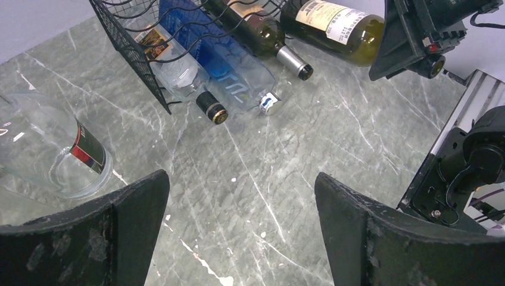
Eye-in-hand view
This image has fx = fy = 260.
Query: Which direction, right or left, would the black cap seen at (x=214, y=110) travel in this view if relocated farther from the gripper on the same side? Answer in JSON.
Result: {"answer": "left"}
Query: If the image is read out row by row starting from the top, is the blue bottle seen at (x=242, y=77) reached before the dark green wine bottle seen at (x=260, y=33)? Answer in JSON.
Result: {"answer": "no"}
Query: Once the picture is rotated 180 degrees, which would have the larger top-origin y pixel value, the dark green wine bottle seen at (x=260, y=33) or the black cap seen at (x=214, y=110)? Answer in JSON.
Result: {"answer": "the dark green wine bottle"}
